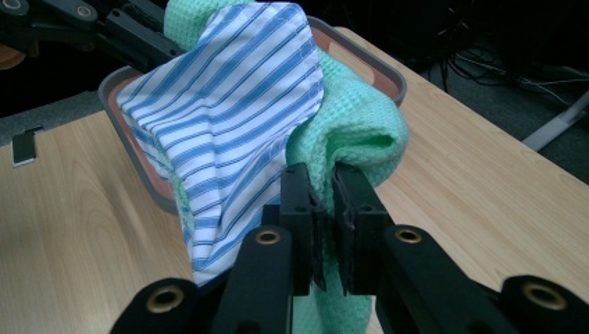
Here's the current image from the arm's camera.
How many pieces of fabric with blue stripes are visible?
One piece
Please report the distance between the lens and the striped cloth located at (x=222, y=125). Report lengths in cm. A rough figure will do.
It's about 13 centimeters away.
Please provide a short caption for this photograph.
Robot gripper handling fabrics above a tray
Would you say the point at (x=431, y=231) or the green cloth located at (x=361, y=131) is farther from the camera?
The point at (x=431, y=231) is further away.
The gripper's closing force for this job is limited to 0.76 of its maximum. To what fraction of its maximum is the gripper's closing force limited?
The gripper's closing force is limited to 0.76 of its maximum.
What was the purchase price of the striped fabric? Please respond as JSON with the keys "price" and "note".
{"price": null, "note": "The purchase price cannot be determined from the photo."}
